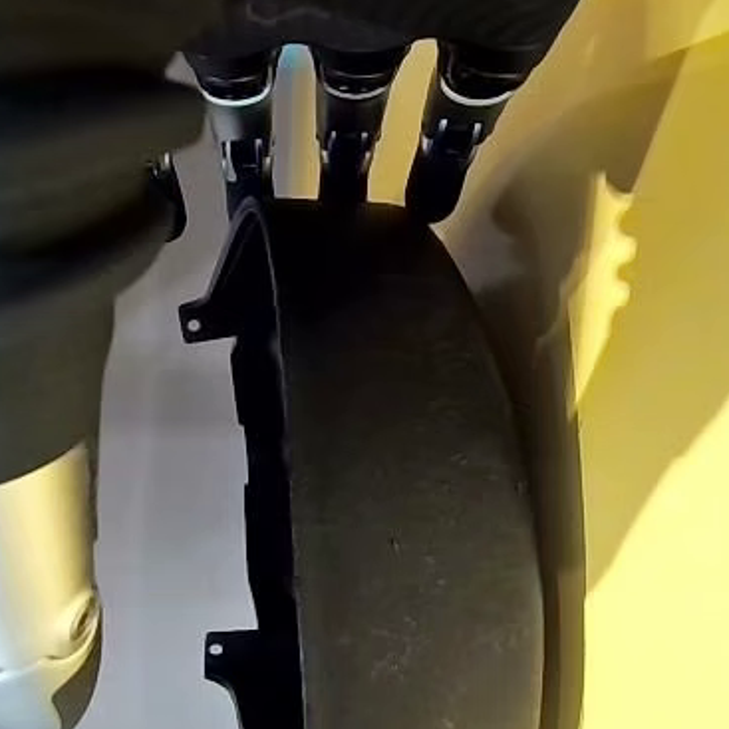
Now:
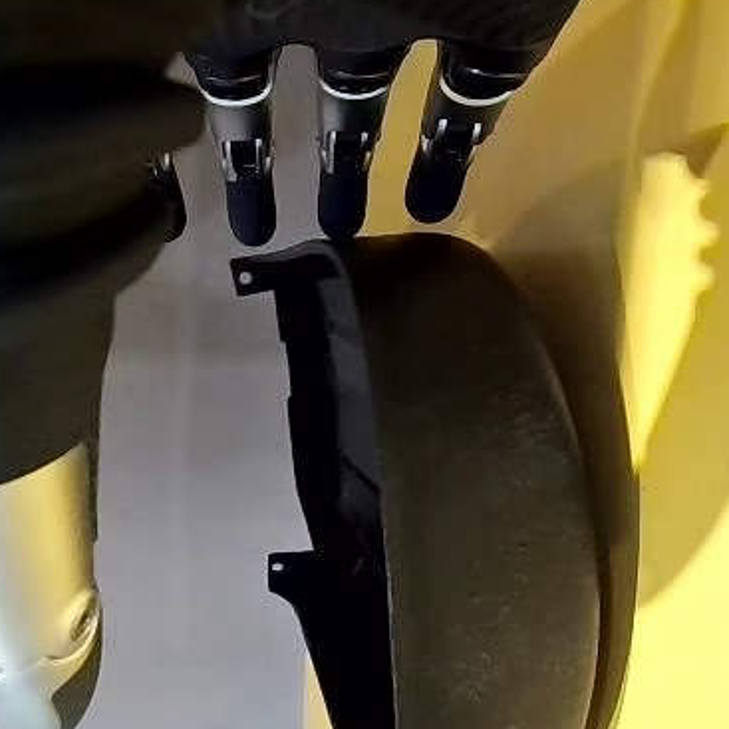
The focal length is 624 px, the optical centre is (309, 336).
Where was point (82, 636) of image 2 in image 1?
on the gripper
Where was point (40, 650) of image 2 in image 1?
on the gripper
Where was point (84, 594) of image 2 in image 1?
on the gripper
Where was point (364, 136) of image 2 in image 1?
on the gripper
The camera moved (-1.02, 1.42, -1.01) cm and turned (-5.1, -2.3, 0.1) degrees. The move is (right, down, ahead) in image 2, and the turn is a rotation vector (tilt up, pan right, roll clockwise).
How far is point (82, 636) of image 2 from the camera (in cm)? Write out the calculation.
Match in image 1: it moves with the camera, so can't triangulate
Depth ≈ 9.2 cm
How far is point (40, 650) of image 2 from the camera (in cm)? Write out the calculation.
Match in image 1: it moves with the camera, so can't triangulate
Depth ≈ 8.8 cm
